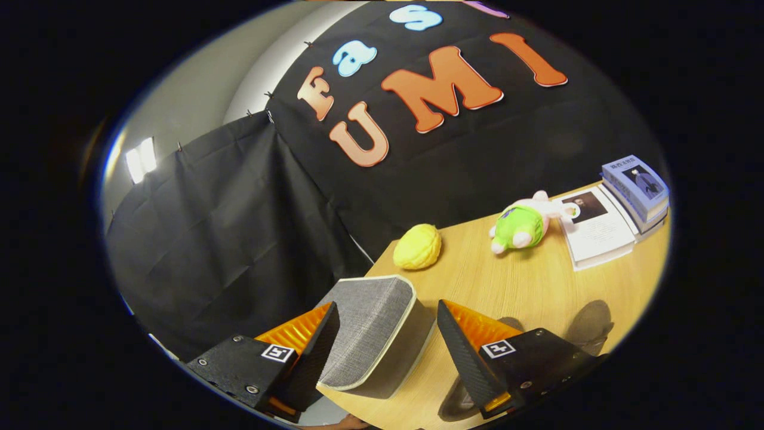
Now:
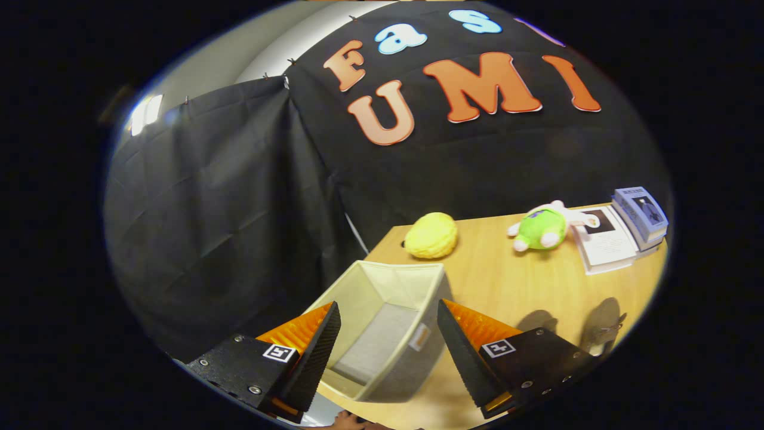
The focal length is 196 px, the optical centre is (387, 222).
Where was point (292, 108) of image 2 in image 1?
[281, 142]
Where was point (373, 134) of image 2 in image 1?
[356, 157]
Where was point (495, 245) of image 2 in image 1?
[478, 248]
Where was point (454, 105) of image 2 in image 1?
[418, 115]
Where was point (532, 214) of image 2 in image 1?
[504, 214]
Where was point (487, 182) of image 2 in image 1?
[469, 185]
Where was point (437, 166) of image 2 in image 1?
[419, 178]
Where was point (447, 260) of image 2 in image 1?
[432, 269]
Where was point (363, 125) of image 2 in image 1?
[346, 150]
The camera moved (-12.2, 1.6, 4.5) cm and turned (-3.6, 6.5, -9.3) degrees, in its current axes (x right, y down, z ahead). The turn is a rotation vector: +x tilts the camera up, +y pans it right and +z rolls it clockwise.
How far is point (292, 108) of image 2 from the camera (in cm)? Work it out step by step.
Match in image 1: (281, 142)
Lens distortion: too large to triangulate
Estimated depth ≈ 91.0 cm
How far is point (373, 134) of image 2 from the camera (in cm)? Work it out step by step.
Match in image 1: (356, 157)
Lens distortion: too large to triangulate
Estimated depth ≈ 80.9 cm
